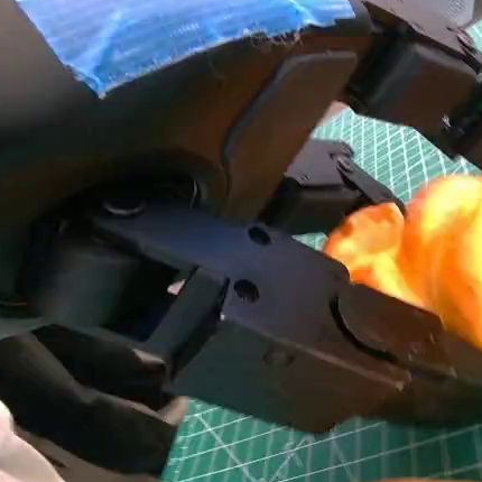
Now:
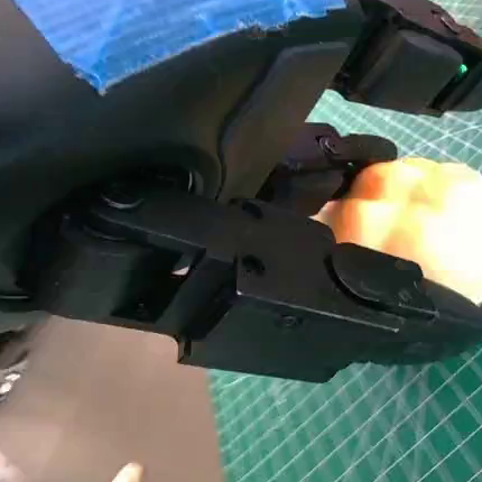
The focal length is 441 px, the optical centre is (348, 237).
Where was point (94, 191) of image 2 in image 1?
on the gripper
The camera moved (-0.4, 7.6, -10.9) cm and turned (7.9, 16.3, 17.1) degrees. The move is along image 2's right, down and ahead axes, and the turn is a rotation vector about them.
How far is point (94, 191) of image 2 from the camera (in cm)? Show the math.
Same point in image 1: it moves with the camera, so can't triangulate
Depth by eye ~ 5.8 cm
